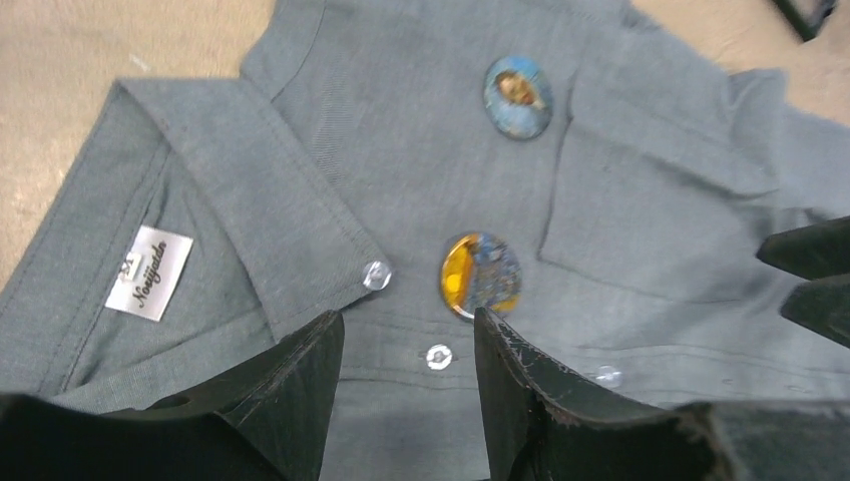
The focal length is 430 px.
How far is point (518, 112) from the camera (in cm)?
23.0
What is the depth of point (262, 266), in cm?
17.2
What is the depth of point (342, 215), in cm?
18.4
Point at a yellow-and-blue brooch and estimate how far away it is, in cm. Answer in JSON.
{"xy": [479, 274], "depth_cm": 20.8}
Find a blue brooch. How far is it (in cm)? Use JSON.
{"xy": [518, 96], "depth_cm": 23.2}
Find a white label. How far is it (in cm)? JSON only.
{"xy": [149, 272], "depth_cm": 16.3}
